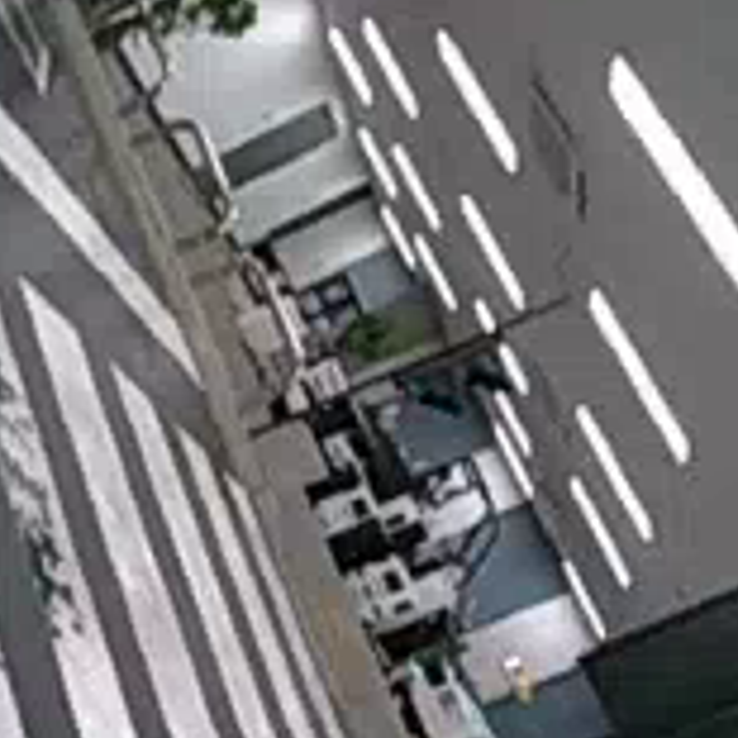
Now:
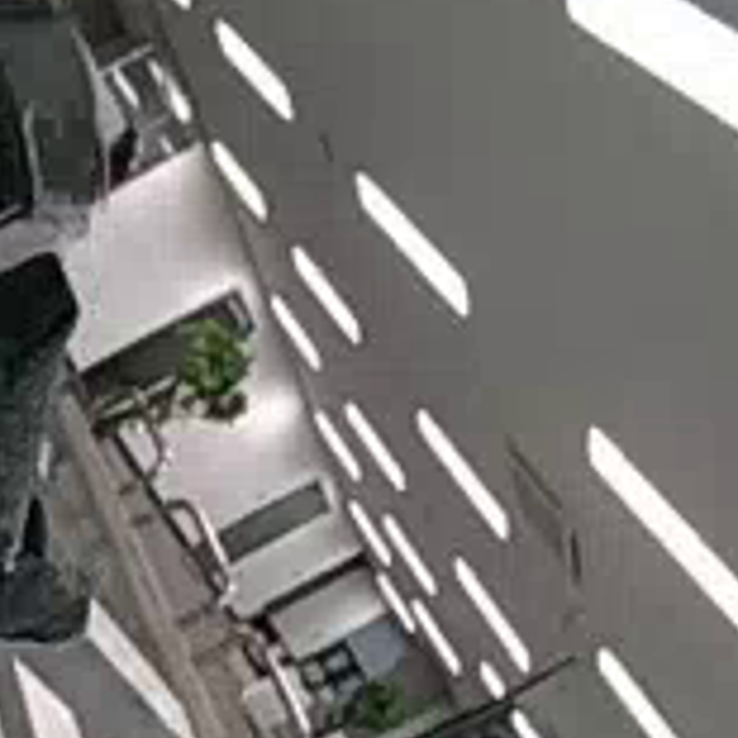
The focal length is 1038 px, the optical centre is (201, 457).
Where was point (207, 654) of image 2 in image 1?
[206, 280]
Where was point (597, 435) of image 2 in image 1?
[620, 67]
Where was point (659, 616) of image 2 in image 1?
[654, 258]
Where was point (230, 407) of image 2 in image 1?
[240, 18]
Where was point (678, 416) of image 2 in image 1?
[708, 49]
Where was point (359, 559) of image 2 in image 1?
[365, 189]
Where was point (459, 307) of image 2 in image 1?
out of view
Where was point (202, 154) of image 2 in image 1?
out of view
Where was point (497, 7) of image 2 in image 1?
out of view
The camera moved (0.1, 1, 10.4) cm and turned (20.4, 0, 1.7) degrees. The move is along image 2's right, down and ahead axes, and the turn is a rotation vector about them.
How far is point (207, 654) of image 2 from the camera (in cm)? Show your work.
Match in image 1: (206, 280)
Lens distortion: small
Corrected for the turn = (206, 280) rotated by (-20.4, 0, -1.7) degrees = (206, 653)
Disparity in x = 206 - 207 = -1 px, too small to triangulate
Estimated depth: about 815.3 cm
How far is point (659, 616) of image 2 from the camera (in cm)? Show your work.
Match in image 1: (654, 258)
Lens distortion: small
Corrected for the turn = (654, 258) rotated by (-20.4, 0, -1.7) degrees = (651, 618)
Disparity in x = 651 - 659 = -8 px, too small to triangulate
Estimated depth: about 533.8 cm
